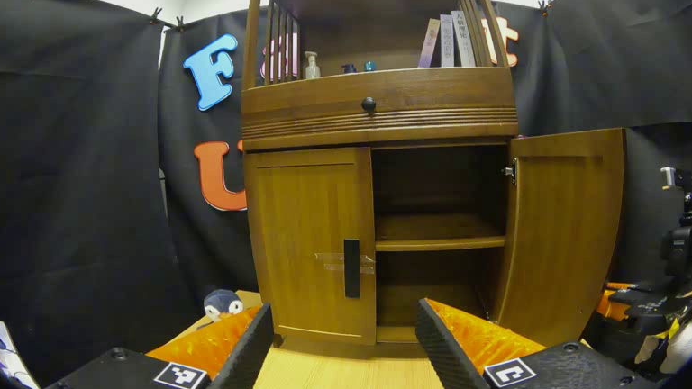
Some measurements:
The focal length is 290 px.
<question>Please identify which of the point at <360, 100> and the point at <496, 191> is nearest the camera.</question>
<answer>the point at <360, 100></answer>
<question>distance from the point at <496, 191> to the point at <251, 8> (centimetres)?</question>
<answer>74.3 centimetres</answer>
<question>Can you tell if the point at <359, 43> is closer to the camera than the point at <279, 85>? (yes/no)</question>
<answer>no</answer>
<question>Depth ordering question: the point at <236, 239> in front of the point at <251, 8> relative to the camera? (yes/no)</question>
<answer>no</answer>
<question>Measure the straight-line distance from the point at <359, 43> to the point at <360, 100>. (in centimetres)</question>
<answer>45.5 centimetres</answer>
